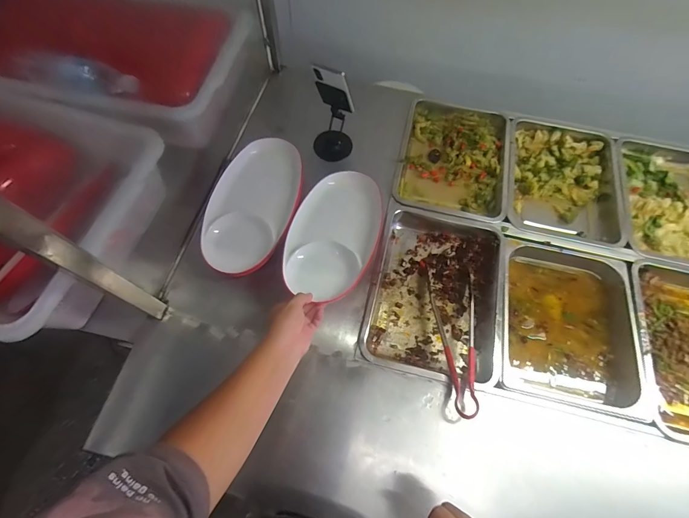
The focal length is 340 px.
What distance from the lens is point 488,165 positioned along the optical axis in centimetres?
84.1

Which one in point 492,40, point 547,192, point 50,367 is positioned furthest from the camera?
point 492,40

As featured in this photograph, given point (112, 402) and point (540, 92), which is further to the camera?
point (540, 92)

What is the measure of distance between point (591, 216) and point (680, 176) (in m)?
0.275

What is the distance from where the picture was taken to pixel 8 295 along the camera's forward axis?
23.62 inches

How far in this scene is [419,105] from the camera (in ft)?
3.013

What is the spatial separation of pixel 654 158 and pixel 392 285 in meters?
0.785

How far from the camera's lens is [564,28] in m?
2.111

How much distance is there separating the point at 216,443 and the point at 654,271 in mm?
924

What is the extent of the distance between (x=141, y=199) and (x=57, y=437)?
52.08 inches

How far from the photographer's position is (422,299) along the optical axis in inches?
28.62

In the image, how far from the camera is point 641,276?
2.430ft

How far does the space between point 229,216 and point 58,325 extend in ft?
1.129

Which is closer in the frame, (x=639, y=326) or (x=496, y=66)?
(x=639, y=326)

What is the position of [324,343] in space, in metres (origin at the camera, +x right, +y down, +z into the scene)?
(-0.038, 0.159, 0.642)

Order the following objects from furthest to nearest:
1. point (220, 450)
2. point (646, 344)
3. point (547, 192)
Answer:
point (547, 192)
point (646, 344)
point (220, 450)

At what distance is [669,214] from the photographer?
79.6 cm

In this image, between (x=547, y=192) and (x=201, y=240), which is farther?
(x=547, y=192)

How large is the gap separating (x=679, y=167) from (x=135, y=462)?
4.132 ft

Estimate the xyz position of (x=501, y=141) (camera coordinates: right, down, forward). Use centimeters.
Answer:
(40.6, -30.3, 87.6)

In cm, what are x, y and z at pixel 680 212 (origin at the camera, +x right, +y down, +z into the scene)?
(78.8, -11.0, 79.5)

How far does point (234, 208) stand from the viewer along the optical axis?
72.1 cm

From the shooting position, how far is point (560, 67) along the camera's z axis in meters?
2.259
